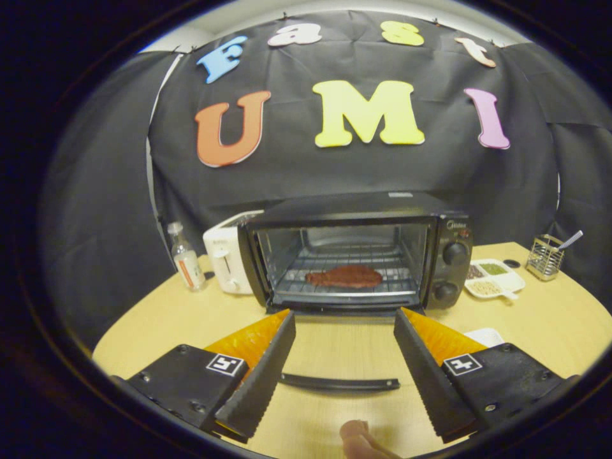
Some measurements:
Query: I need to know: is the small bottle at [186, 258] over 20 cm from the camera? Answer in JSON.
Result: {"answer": true}
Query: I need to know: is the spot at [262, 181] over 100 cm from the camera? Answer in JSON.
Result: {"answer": false}
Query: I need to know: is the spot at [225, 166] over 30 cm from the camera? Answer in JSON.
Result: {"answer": true}
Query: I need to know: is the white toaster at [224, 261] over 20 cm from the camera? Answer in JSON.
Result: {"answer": true}
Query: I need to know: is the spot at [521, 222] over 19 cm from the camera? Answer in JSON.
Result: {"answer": true}
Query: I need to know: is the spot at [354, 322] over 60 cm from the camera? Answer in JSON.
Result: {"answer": false}
